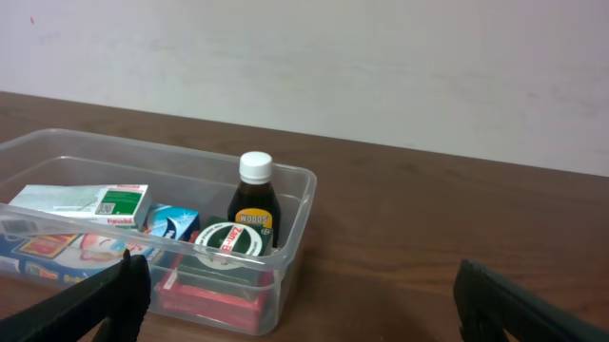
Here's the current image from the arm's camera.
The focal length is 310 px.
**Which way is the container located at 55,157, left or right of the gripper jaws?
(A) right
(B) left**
B

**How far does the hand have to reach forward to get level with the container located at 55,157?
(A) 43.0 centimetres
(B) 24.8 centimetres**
B

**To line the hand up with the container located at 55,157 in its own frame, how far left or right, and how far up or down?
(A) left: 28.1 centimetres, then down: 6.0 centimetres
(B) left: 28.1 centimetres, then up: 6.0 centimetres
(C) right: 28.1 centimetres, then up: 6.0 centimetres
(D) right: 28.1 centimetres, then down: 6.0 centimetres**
A

